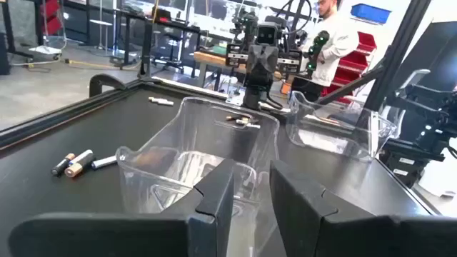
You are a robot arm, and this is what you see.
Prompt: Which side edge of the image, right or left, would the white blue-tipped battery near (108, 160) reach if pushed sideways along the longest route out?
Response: Right.

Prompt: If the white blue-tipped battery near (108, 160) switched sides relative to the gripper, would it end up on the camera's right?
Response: Yes.

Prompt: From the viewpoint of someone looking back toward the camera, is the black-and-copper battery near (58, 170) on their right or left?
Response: Right.

